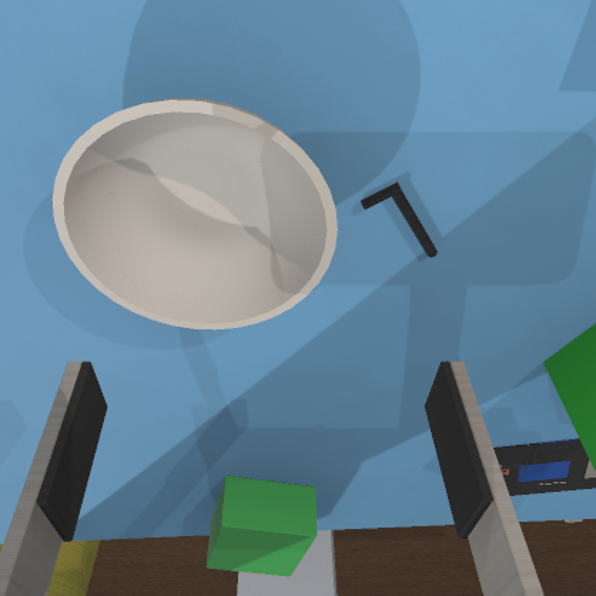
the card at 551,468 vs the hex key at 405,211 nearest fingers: hex key
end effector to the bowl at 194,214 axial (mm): 60
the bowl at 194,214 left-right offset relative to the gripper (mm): 24 to the left
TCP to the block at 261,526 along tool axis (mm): 31
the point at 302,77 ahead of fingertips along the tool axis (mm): 64
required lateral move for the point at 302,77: right
